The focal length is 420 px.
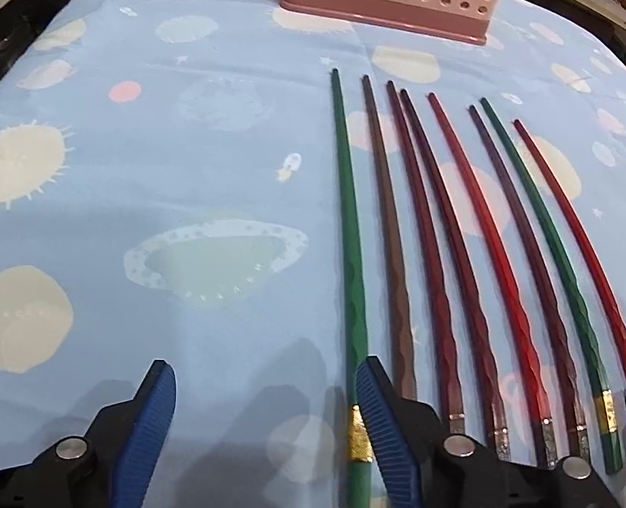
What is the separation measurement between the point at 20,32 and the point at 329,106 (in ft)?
1.344

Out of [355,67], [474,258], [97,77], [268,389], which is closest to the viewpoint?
[268,389]

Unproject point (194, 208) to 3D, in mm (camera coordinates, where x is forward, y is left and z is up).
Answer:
(175, 51, 20)

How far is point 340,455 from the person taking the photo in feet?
0.431

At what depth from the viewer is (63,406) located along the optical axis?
0.122m

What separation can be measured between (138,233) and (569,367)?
7.82 inches

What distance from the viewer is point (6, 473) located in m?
0.060

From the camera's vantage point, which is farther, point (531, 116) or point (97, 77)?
point (531, 116)

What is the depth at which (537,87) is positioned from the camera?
0.294 meters

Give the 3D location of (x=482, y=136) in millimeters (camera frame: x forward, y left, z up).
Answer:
(234, -105, 71)

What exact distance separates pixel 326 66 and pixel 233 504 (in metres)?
0.244

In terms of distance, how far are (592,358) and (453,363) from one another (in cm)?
8.1

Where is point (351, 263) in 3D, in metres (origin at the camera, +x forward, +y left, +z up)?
(0.172, -0.016, -0.004)

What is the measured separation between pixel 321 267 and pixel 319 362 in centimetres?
4.0

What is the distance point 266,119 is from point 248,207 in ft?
0.202

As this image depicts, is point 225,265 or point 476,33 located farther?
point 476,33

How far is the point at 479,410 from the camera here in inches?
5.74

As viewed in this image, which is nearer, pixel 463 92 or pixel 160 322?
pixel 160 322

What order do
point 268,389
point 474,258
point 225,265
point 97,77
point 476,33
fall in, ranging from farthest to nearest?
point 476,33 → point 97,77 → point 474,258 → point 225,265 → point 268,389

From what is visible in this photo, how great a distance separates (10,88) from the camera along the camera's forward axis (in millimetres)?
205

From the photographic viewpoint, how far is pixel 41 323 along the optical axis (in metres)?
0.135

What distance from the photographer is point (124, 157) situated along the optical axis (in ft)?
0.606

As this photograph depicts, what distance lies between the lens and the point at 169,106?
0.209m
